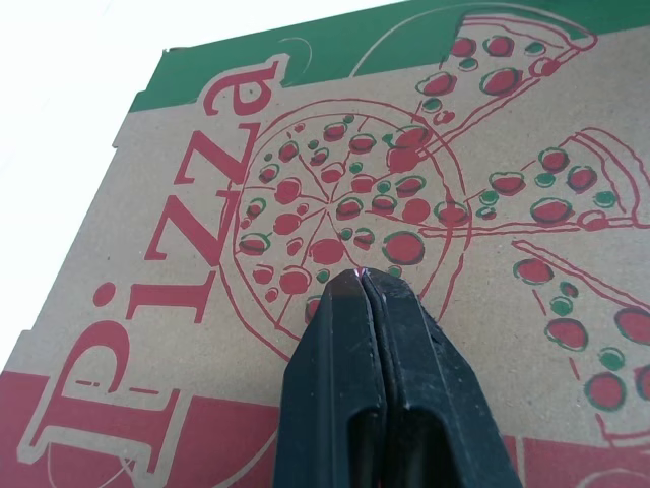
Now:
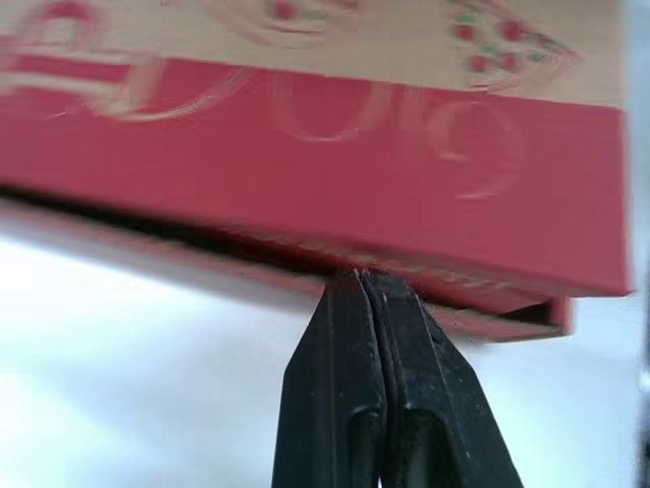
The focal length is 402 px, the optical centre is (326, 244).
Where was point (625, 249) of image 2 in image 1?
out of view
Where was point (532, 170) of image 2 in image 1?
out of view
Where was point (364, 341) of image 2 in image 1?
on the gripper
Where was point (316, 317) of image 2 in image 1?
on the gripper
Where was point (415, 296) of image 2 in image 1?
on the gripper
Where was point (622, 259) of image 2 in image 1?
out of view
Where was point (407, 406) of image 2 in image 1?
on the gripper
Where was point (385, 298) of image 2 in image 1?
on the gripper
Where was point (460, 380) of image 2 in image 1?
on the gripper
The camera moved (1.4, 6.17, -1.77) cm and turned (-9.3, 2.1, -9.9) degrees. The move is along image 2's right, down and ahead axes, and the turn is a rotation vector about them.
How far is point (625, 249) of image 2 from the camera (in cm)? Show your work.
Match in image 1: out of view, so can't triangulate
Estimated depth ~ 8.1 cm
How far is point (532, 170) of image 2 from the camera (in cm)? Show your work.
Match in image 1: out of view, so can't triangulate
Estimated depth ~ 9.3 cm
